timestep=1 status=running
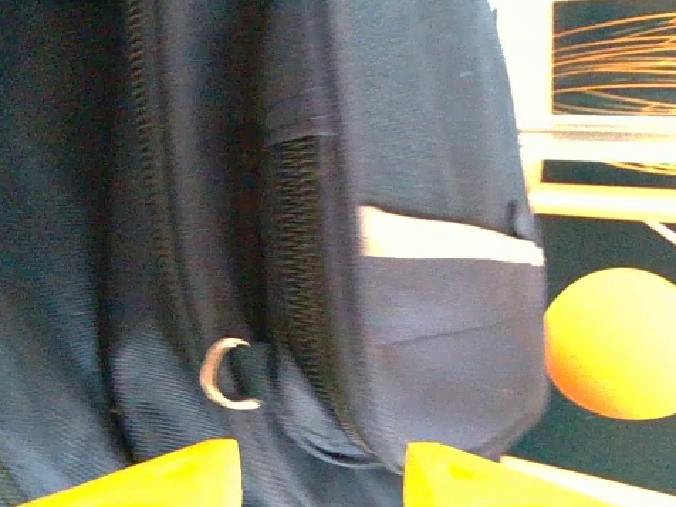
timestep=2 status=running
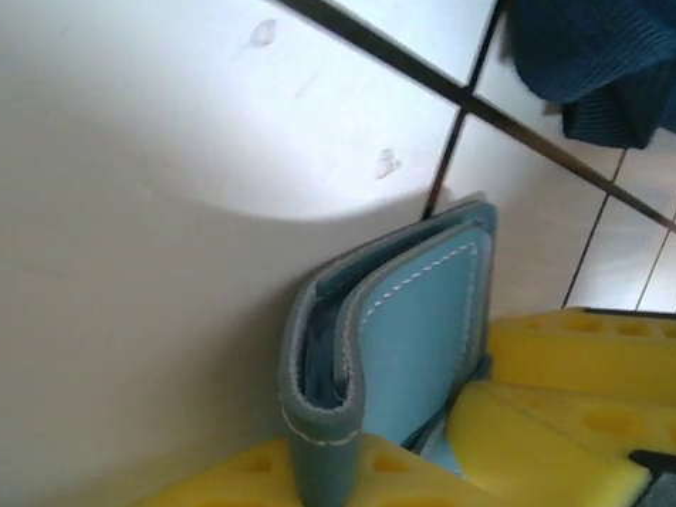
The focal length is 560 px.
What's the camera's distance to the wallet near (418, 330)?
around 10 cm
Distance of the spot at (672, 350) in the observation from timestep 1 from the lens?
around 65 cm
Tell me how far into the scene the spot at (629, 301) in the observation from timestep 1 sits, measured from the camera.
around 68 cm
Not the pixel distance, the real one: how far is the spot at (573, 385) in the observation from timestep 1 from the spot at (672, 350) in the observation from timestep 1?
around 12 cm
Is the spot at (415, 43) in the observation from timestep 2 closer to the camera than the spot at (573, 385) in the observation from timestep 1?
yes
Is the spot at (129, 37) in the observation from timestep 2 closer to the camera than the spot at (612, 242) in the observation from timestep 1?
yes
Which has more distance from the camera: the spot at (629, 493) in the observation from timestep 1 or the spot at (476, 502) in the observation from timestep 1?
the spot at (629, 493) in the observation from timestep 1
